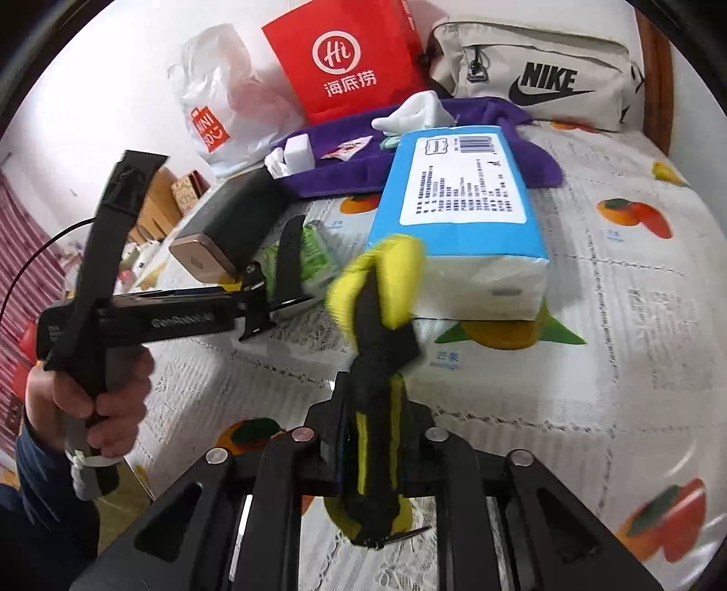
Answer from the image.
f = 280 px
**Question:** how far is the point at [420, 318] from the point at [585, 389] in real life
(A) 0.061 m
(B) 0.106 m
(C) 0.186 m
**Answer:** B

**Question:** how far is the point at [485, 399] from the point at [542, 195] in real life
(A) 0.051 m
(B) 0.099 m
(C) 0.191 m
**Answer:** C

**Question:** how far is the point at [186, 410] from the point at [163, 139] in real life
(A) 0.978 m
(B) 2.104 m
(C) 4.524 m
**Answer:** A

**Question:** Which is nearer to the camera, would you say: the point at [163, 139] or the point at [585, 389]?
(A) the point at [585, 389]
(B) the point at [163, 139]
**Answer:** A

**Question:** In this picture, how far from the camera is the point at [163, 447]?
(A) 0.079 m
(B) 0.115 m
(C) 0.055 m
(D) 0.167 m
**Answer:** D

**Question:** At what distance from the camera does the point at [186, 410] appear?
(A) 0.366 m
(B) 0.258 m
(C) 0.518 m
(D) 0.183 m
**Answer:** D

